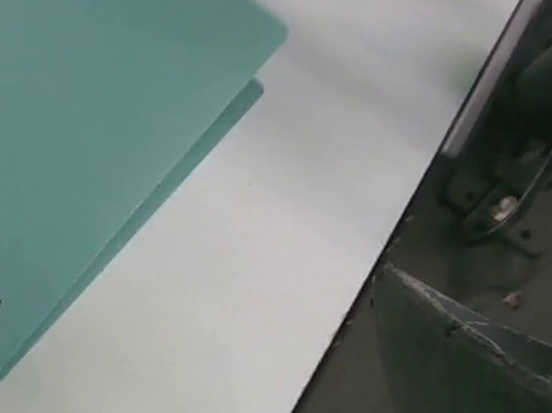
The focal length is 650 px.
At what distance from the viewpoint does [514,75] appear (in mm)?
473

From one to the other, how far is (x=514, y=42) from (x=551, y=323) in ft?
0.663

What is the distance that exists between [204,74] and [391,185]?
14.9cm

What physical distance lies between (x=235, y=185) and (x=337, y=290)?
0.084 m

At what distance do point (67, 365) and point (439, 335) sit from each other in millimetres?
255

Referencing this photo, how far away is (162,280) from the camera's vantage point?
35.8 cm

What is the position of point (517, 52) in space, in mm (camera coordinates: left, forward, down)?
(-166, 489, -108)

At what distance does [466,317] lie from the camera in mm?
120

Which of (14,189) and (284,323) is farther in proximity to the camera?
(284,323)

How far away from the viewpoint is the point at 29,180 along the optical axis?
306 millimetres

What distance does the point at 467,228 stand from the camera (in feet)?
1.373

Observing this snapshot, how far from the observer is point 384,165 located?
0.427m

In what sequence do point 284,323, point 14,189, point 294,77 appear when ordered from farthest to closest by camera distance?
point 294,77 > point 284,323 > point 14,189

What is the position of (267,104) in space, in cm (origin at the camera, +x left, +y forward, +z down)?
(0.7, 41.7, -6.4)

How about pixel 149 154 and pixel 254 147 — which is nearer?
pixel 149 154

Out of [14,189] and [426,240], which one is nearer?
[14,189]

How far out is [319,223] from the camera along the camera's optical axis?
1.312 feet

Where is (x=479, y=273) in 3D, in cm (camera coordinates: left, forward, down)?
(-11.9, 41.6, 4.0)

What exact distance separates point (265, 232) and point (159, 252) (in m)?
0.064

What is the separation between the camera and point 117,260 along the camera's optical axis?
354mm

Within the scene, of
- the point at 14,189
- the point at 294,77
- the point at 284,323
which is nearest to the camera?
the point at 14,189

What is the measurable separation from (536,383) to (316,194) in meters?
0.317

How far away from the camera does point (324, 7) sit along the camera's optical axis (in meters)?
0.457
